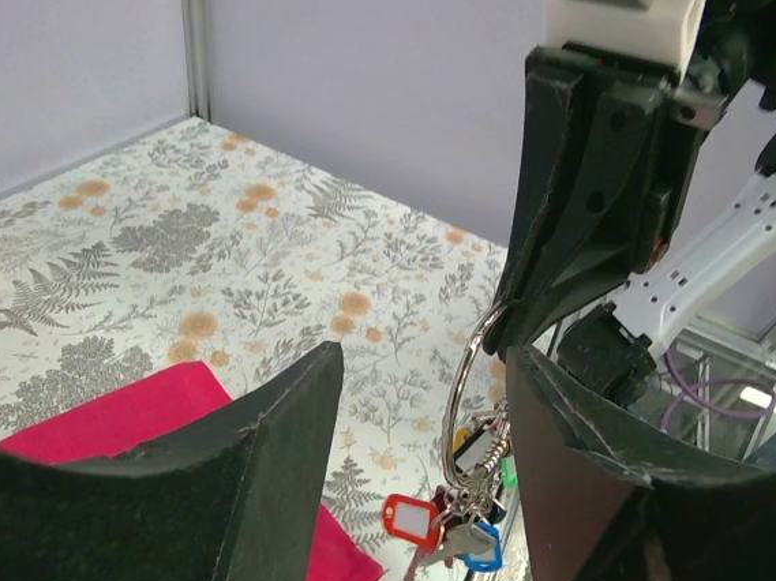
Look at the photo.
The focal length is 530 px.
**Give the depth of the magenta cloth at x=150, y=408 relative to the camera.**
Looks like 0.482 m.

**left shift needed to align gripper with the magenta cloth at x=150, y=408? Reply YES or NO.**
YES

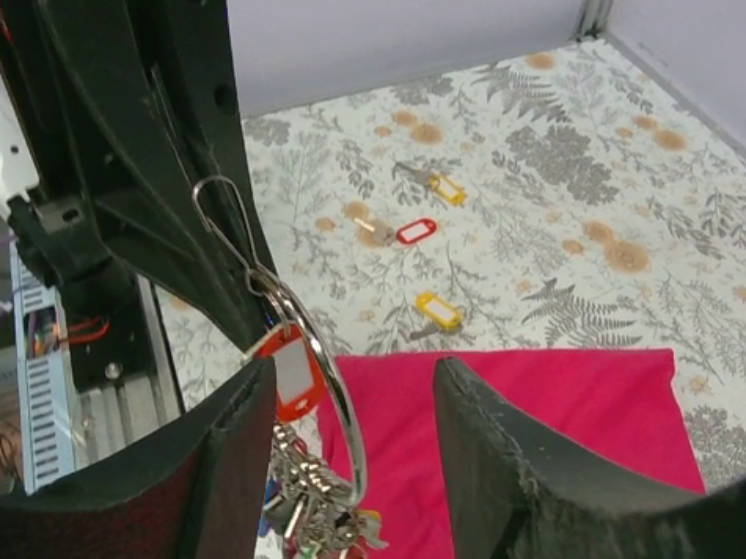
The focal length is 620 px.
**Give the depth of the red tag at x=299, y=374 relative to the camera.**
Looks like 0.212 m.

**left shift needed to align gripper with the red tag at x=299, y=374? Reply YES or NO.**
YES

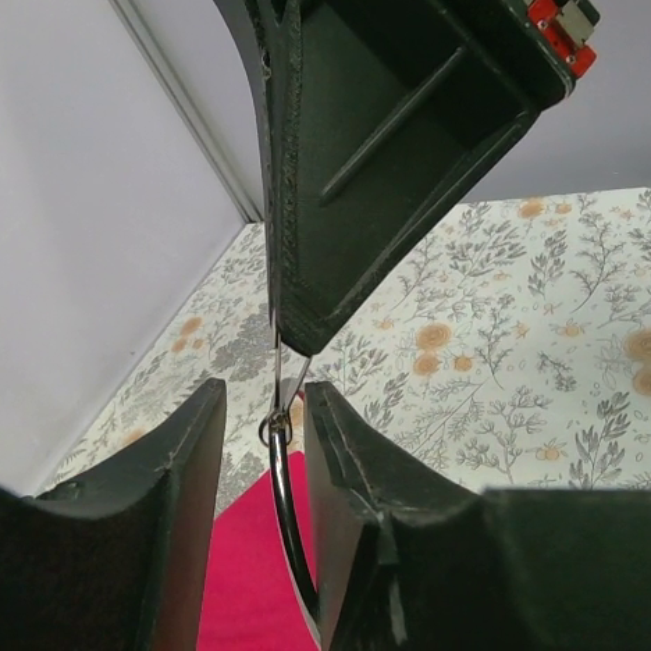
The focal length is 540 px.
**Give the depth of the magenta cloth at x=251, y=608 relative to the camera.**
Looks like 0.461 m.

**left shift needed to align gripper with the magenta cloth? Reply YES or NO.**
YES

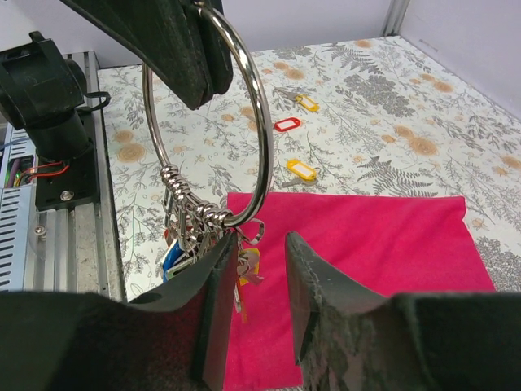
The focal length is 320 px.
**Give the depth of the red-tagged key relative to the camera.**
Looks like 0.523 m.

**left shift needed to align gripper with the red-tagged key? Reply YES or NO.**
NO

